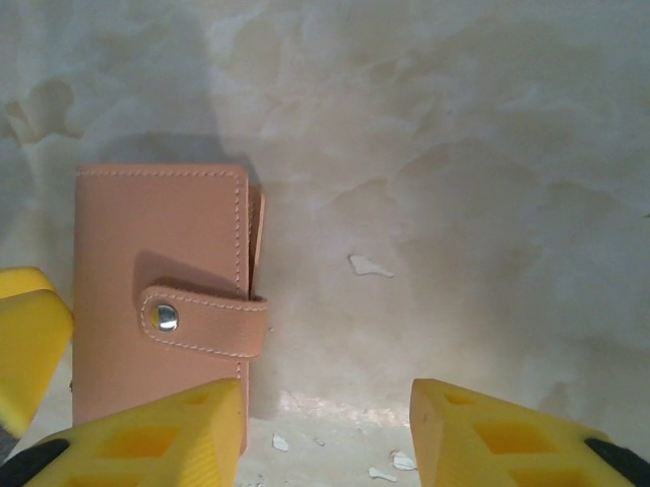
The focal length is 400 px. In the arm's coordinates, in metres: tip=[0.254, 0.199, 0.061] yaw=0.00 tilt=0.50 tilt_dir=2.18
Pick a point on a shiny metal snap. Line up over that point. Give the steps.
Shiny metal snap: pixel (166, 315)
Where the gripper would land: (370, 339)
Gap right in the picture ≈ -0.065 m
Gap up in the picture ≈ 0.011 m
Picture right, in the arm's axes = (cos(yaw), sin(yaw)) = (cos(0.00), sin(0.00)) = (1.000, 0.000)
Picture up, in the arm's axes = (-sin(yaw), cos(yaw)) = (0.000, 1.000)
Move = gap right * picture right + gap up * picture up = -0.065 * (1.000, 0.000) + 0.011 * (0.000, 1.000) = (-0.065, 0.011) m
Goal = tip + move = (0.254, 0.199) + (-0.065, 0.011) = (0.189, 0.210) m
Distance to move = sqrt((-0.065)^2 + 0.011^2) = 0.066 m
Lined up before moving (within 0.02 m)? 0.066 >= 0.02, so no
